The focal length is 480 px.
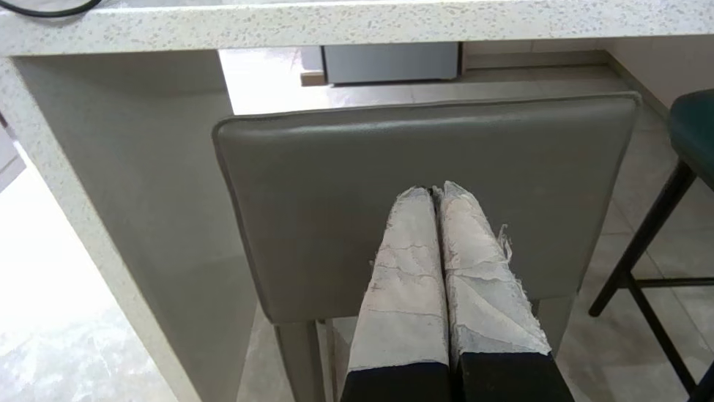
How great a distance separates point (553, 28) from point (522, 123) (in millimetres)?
122

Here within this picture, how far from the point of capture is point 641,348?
3.606 feet

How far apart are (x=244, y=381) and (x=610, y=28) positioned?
102.6 cm

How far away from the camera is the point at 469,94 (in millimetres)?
2219

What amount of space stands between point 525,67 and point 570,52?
231 mm

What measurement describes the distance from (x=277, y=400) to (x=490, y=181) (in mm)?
840

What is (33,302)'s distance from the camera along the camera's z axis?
4.484 feet

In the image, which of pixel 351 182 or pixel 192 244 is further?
pixel 192 244

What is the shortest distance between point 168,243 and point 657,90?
196.6cm

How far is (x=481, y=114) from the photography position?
1.366ft

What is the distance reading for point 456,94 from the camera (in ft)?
7.315

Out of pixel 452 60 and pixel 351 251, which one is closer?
pixel 351 251

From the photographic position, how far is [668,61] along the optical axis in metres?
1.818

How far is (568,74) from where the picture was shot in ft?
7.585

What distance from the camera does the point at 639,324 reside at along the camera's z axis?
1.153 meters

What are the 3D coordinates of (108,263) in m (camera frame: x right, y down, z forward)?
(-0.335, 0.085, 0.664)

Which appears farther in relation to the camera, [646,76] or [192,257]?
[646,76]

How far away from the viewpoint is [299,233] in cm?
48.0

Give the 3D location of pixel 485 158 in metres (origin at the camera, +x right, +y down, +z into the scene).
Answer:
(0.119, -0.039, 0.437)

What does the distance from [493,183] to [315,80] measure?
2.045m

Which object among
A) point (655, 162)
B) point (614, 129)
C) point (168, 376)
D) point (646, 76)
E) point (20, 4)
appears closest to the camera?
point (614, 129)

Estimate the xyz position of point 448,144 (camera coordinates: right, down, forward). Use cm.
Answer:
(8.2, -5.0, 42.7)

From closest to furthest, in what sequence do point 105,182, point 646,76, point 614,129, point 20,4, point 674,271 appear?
1. point 614,129
2. point 20,4
3. point 105,182
4. point 674,271
5. point 646,76
